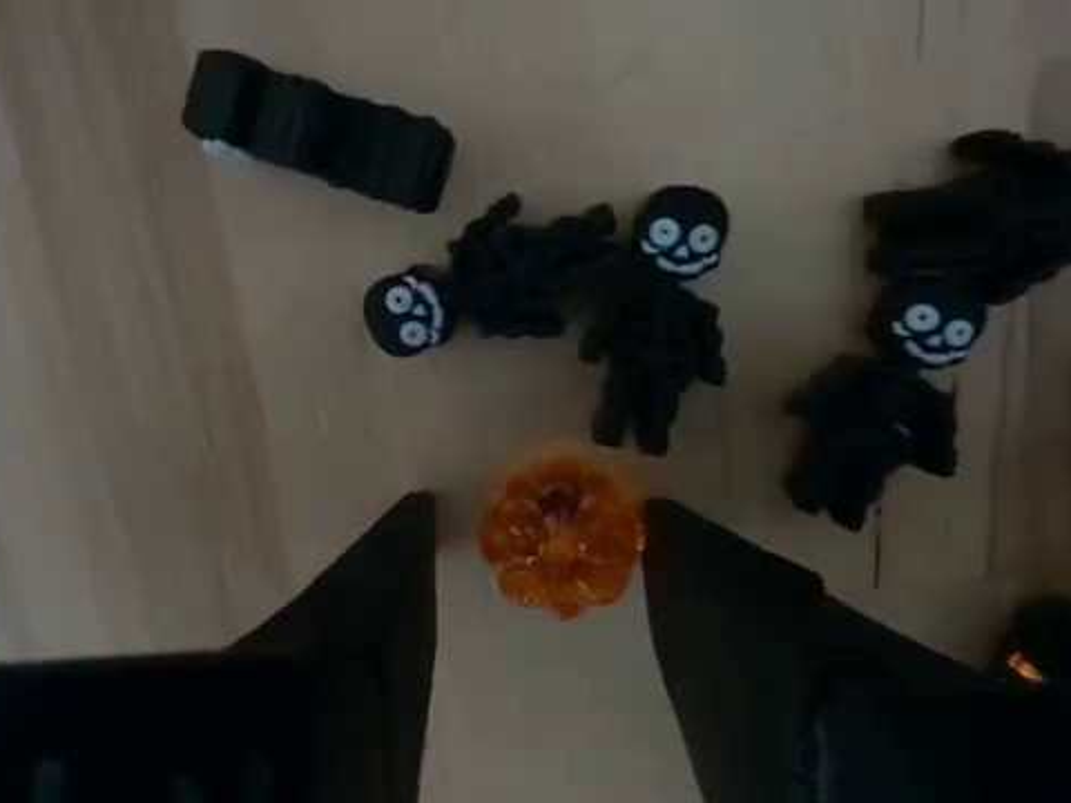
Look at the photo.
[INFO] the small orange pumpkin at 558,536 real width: 22 mm
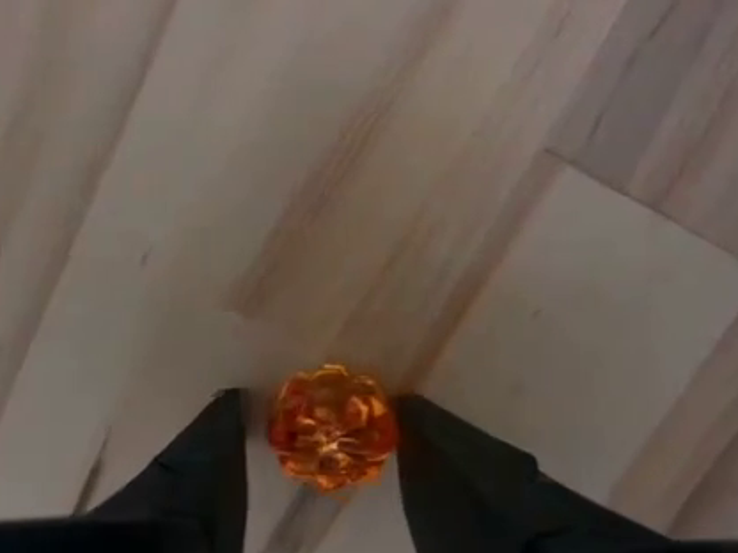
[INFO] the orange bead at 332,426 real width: 21 mm
